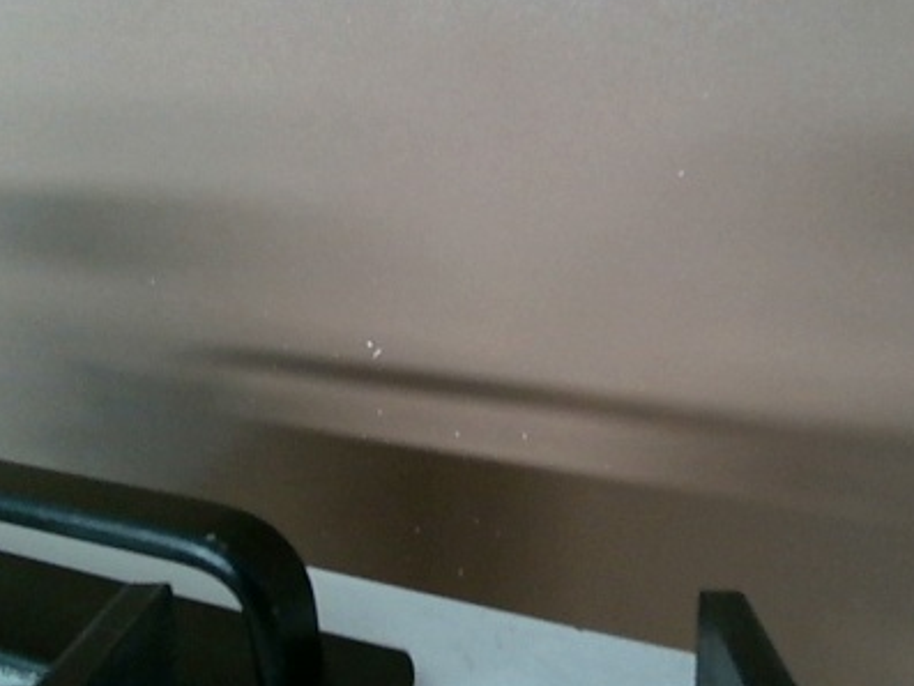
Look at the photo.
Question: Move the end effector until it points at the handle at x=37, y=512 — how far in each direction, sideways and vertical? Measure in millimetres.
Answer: 93 millimetres to the left, 4 millimetres up

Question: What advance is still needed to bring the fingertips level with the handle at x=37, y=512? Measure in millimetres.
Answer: 37 millimetres

